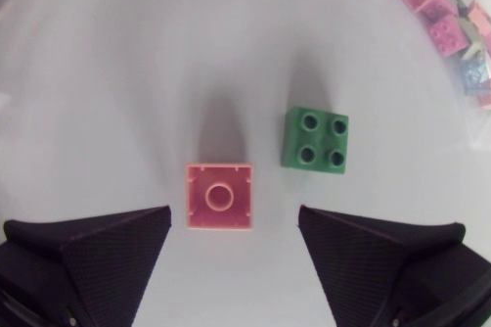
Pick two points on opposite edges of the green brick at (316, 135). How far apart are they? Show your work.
True size ≈ 3.1 cm
Endpoints: (312, 171), (319, 109)
Size in pixels = √((319 - 312)² + (171 - 109)²) = 62 px
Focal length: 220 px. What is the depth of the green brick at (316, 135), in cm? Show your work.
Depth = focal length · true size / size in pixels = 220 · 3.1 / 62 = 11.0 cm
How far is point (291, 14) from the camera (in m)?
0.127
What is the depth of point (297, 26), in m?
0.127
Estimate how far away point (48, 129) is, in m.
0.123
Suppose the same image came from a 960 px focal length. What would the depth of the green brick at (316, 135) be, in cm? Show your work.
Depth = focal length · true size / size in pixels = 960 · 3.1 / 62 = 48.0 cm
